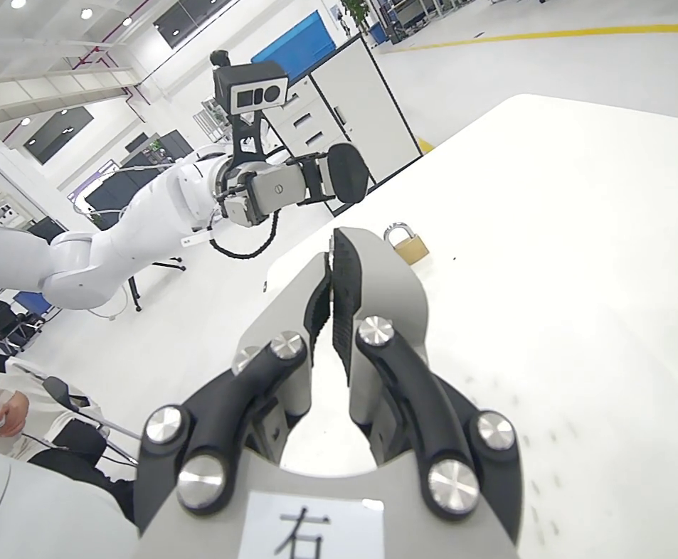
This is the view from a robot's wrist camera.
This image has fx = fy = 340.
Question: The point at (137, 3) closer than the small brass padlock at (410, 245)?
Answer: No.

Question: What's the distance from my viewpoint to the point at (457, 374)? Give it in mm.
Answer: 317 millimetres.

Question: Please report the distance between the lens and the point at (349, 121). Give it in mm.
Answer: 2336 millimetres.

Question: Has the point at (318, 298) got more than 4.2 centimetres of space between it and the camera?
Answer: Yes.

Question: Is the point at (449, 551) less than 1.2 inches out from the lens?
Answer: No.

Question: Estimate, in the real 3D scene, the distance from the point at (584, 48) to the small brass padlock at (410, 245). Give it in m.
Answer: 2.852 metres.

